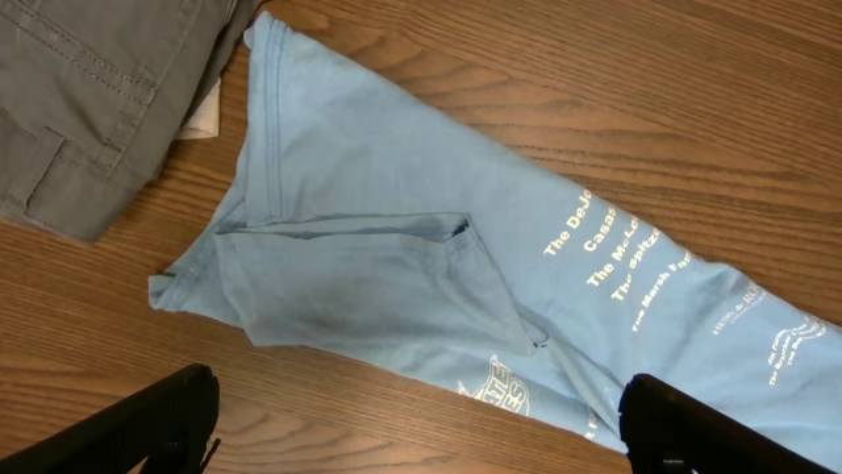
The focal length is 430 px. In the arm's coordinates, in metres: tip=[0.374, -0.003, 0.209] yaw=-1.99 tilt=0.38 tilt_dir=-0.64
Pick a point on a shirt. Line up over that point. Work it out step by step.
Shirt: at (395, 263)
Going straight down, the gripper lands at: (395, 260)
Offset right in the image ≈ 0.000 m
Offset up in the image ≈ -0.002 m
Image right, in the arm's axes = (cos(yaw), sin(yaw)) = (cos(-1.99), sin(-1.99)) = (-0.407, -0.913)
Image up, in the arm's axes = (-sin(yaw), cos(yaw)) = (0.913, -0.407)
Move = offset right × image right + offset up × image up = 0.000 × (-0.407, -0.913) + (-0.002) × (0.913, -0.407) = (-0.002, 0.001) m
Goal = tip + move = (0.374, -0.003) + (-0.002, 0.001) = (0.372, -0.002) m
Distance to move = √((-0.002)² + 0.001²) = 0.002 m
Already lined up (within 0.02 m)? 0.002 < 0.02, so yes
